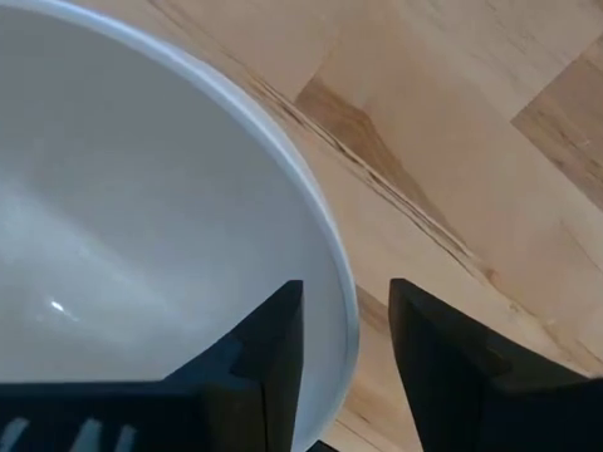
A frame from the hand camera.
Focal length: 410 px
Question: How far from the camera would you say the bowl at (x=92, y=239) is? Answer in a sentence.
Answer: Looking through the camera, the bowl at (x=92, y=239) is about 15.3 cm away.

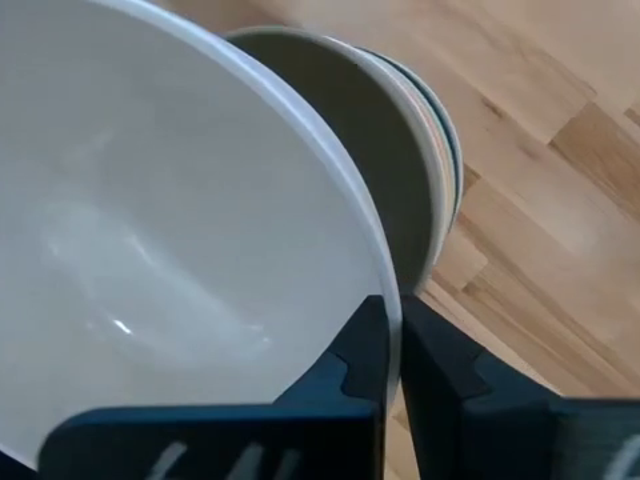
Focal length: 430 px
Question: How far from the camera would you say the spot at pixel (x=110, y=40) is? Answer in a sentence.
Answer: Looking through the camera, the spot at pixel (x=110, y=40) is about 11.3 cm away.

